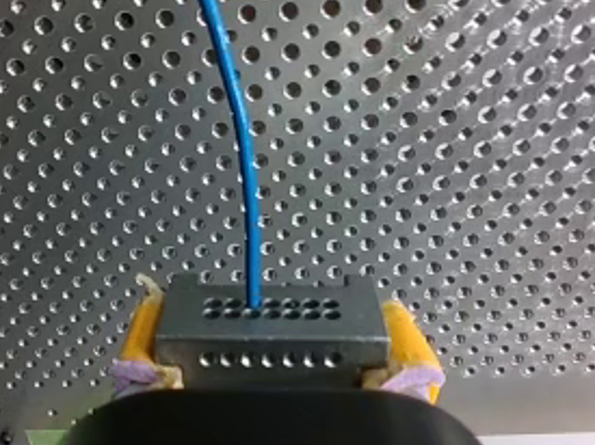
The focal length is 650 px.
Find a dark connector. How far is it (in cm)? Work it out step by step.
Pixel: (269, 325)
Opposite edges: (157, 329), (386, 332)
Apparent size = √((386 − 157)² + (332 − 329)²) = 229 px
Real size ≈ 4.1 cm
Distance = focal length × real size ÷ apparent size = 650 × 4.1 ÷ 229 = 11.6 cm
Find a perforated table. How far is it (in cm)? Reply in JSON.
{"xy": [472, 109], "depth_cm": 34.0}
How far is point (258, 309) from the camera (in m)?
0.122
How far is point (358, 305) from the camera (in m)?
0.123
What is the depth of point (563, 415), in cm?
46.9
